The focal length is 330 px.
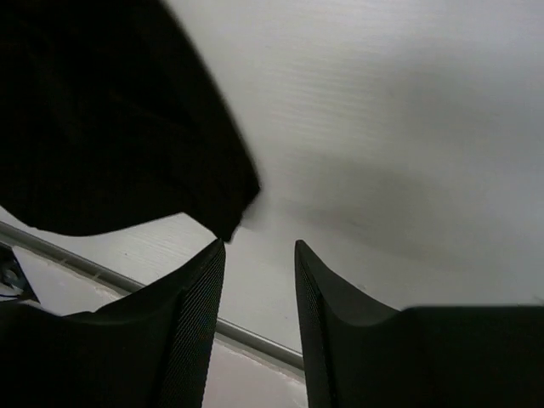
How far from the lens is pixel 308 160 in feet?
0.64

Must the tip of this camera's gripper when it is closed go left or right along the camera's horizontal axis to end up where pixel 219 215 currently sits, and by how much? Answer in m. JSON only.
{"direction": "left", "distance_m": 0.031}

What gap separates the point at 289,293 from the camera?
26.4cm

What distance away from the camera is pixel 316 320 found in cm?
7.5

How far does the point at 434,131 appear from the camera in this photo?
0.525ft

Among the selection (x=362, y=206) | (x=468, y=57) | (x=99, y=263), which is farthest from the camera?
(x=99, y=263)

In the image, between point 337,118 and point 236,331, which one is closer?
point 337,118

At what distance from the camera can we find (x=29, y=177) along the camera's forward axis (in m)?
0.29

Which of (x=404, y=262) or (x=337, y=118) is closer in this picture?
(x=337, y=118)

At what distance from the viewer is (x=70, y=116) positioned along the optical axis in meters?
0.24

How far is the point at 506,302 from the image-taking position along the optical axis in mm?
194

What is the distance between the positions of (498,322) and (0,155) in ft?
1.20

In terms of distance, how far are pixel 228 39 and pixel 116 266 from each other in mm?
271

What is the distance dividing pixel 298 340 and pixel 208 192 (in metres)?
0.16

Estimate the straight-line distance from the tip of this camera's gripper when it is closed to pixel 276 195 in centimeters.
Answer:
7.3

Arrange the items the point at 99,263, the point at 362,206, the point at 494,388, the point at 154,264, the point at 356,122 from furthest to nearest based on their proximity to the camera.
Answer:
the point at 99,263 → the point at 154,264 → the point at 362,206 → the point at 356,122 → the point at 494,388

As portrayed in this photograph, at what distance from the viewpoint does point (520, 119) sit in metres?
0.14

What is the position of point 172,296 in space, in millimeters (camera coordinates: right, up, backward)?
(-25, -22, -84)

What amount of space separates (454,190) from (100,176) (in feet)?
0.82

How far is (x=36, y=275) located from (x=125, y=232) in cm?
22.7

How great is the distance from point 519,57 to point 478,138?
0.04 metres

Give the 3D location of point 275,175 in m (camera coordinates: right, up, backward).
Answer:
(0.002, 0.021, -0.209)

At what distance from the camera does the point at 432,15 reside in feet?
0.45

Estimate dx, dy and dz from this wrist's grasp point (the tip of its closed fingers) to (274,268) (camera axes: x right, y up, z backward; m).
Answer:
(0.008, -0.028, -0.105)

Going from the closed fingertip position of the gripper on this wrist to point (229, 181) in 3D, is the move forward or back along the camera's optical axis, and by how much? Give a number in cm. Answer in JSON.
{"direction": "forward", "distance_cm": 6.3}

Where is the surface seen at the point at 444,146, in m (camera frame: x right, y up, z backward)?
(0.084, 0.031, -0.162)
